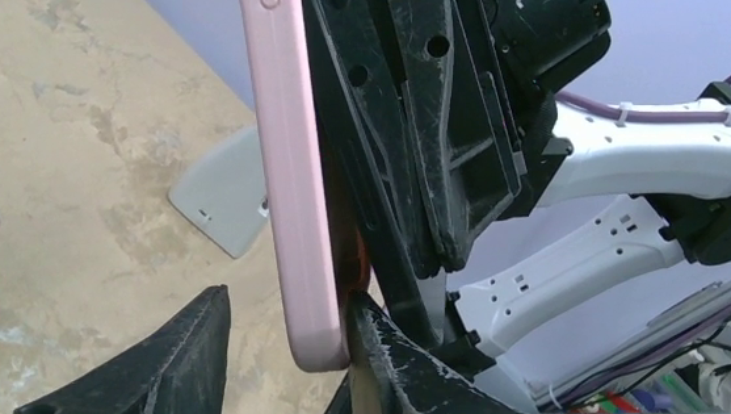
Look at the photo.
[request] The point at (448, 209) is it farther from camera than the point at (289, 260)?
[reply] Yes
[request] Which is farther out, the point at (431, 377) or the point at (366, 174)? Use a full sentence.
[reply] Of the point at (431, 377) and the point at (366, 174), the camera is farther from the point at (366, 174).
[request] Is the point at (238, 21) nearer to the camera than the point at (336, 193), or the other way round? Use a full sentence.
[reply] In the comparison between the point at (336, 193) and the point at (238, 21), the closer to the camera is the point at (336, 193).
